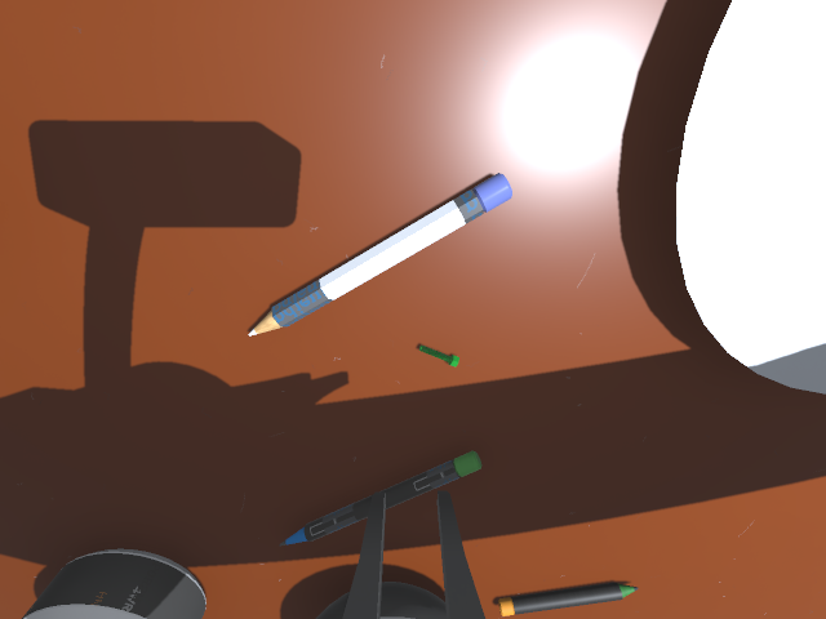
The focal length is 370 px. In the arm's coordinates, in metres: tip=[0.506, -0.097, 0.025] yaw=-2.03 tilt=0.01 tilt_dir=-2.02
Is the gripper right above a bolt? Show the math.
Bolt: pixel (439, 355)
Where the gripper would land: (406, 350)
Offset right in the image ≈ 0.015 m
Offset up in the image ≈ -0.001 m
Image right, in the arm's axes = (cos(yaw), sin(yaw)) = (cos(-2.03), sin(-2.03)) = (-0.443, -0.896)
Image up, in the arm's axes = (-sin(yaw), cos(yaw)) = (0.896, -0.443)
Move = offset right · image right + offset up · image up = 0.015 · (-0.443, -0.896) + (-0.001) · (0.896, -0.443) = (-0.008, -0.013) m
Goal = tip + move = (0.506, -0.097) + (-0.008, -0.013) = (0.498, -0.110) m
Length of the move = √((-0.008)² + (-0.013)²) = 0.015 m
Lined up (within 0.02 m)? 0.015 < 0.02, so yes
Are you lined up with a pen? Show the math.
Pen: pixel (391, 495)
Where the gripper would land: (406, 350)
Offset right in the image ≈ -0.009 m
Offset up in the image ≈ -0.081 m
Image right, in the arm's axes = (cos(yaw), sin(yaw)) = (cos(-2.03), sin(-2.03)) = (-0.443, -0.896)
Image up, in the arm's axes = (-sin(yaw), cos(yaw)) = (0.896, -0.443)
Move = offset right · image right + offset up · image up = -0.009 · (-0.443, -0.896) + (-0.081) · (0.896, -0.443) = (-0.069, 0.044) m
Goal = tip + move = (0.506, -0.097) + (-0.069, 0.044) = (0.437, -0.053) m
Length of the move = √((-0.069)² + 0.044²) = 0.082 m
Lined up (within 0.02 m)? 0.082 ≥ 0.02, so no
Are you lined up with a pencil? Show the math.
Pencil: pixel (389, 253)
Where the gripper would land: (406, 350)
Offset right in the image ≈ -0.005 m
Offset up in the image ≈ 0.047 m
Image right, in the arm's axes = (cos(yaw), sin(yaw)) = (cos(-2.03), sin(-2.03)) = (-0.443, -0.896)
Image up, in the arm's axes = (-sin(yaw), cos(yaw)) = (0.896, -0.443)
Move = offset right · image right + offset up · image up = -0.005 · (-0.443, -0.896) + 0.047 · (0.896, -0.443) = (0.044, -0.016) m
Goal = tip + move = (0.506, -0.097) + (0.044, -0.016) = (0.550, -0.113) m
Length of the move = √(0.044² + (-0.016)²) = 0.047 m
Lined up (within 0.02 m)? 0.047 ≥ 0.02, so no
